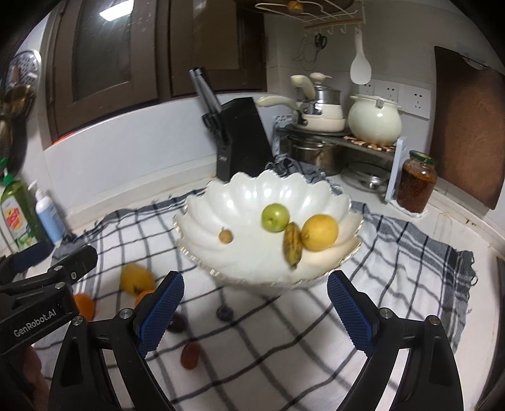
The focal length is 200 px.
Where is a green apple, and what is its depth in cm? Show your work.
Location: (274, 217)
Endpoints: (275, 203), (275, 232)
Apparent size = 232 − 203 = 29 px
Physical size ≈ 4.9 cm
Distance = focal length × physical size ÷ apparent size = 200 × 4.9 ÷ 29 = 33.8 cm
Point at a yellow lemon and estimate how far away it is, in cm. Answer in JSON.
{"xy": [319, 232], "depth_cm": 26.4}
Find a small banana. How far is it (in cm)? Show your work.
Location: (291, 243)
Endpoints: (282, 245), (303, 245)
Apparent size = 303 − 282 = 21 px
Physical size ≈ 3.0 cm
Distance = focal length × physical size ÷ apparent size = 200 × 3.0 ÷ 21 = 28.6 cm
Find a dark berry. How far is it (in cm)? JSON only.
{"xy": [225, 313], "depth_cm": 20.7}
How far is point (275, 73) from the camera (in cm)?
56.5
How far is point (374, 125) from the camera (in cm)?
38.1
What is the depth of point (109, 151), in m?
0.386
